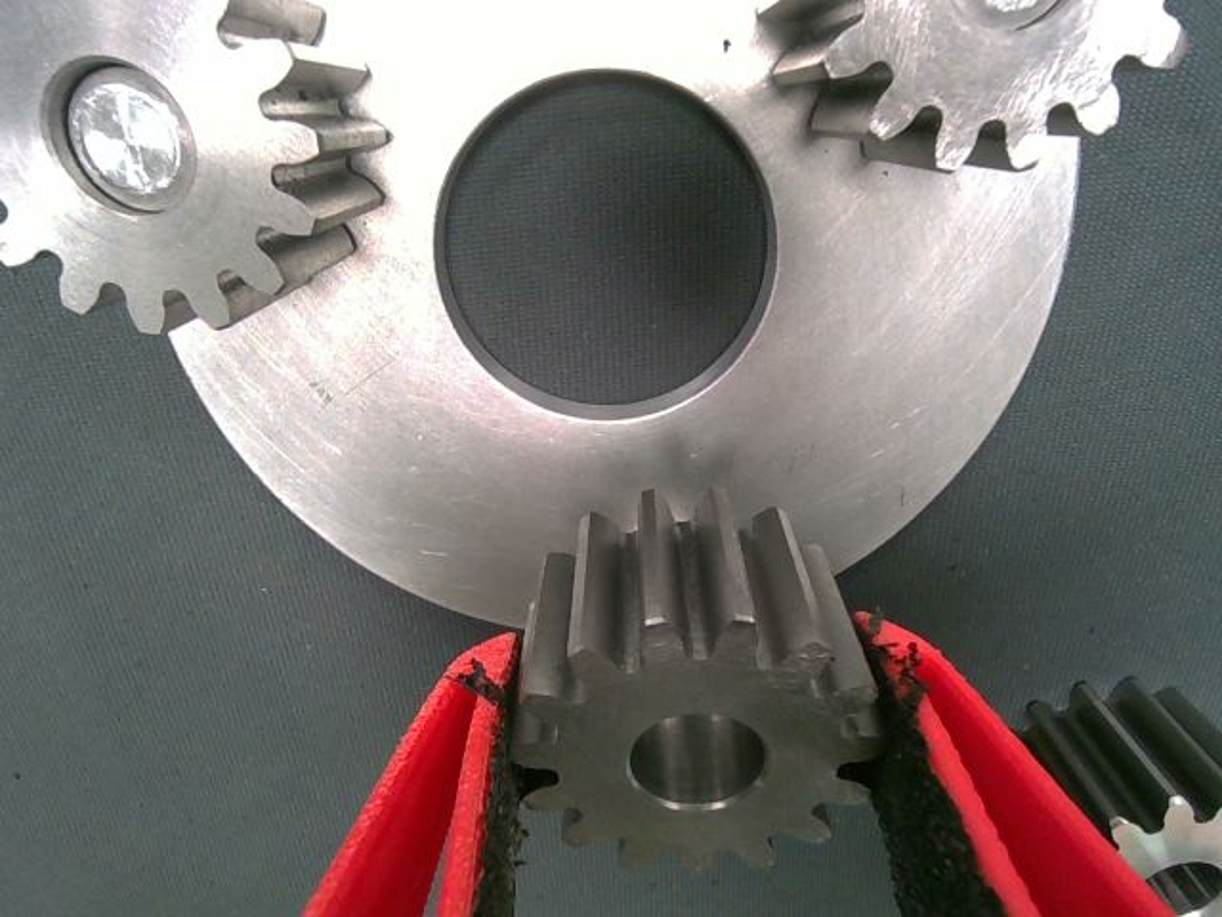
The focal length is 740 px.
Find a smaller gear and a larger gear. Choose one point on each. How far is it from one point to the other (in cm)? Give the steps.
Smaller gear: pixel (905, 71), depth ≈ 7.3 cm
Larger gear: pixel (697, 696), depth ≈ 7.6 cm
Offset in the image plane ≈ 6.7 cm
Depth offset = 7.6 − 7.3 = 0.3 cm
Straight-line distance = √(offset in the image plane² + depth offset²) = √(6.7² + 0.3²) = 6.7 cm
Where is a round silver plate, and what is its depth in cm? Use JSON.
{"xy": [881, 358], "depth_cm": 11.4}
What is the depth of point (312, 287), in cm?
10.9
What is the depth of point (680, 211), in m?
0.11
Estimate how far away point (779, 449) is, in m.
0.12
